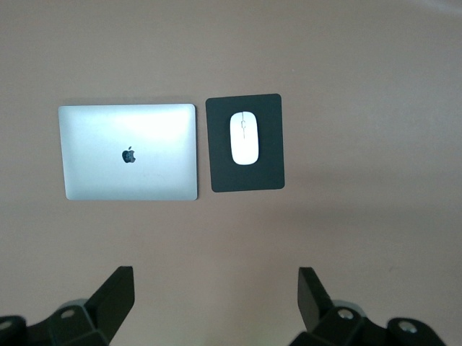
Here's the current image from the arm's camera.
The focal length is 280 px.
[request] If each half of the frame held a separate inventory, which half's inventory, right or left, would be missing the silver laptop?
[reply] right
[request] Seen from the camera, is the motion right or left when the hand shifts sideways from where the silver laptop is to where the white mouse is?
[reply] right
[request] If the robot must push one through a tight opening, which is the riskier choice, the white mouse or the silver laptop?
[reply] the silver laptop
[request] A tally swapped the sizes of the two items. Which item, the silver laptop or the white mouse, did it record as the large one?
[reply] the white mouse
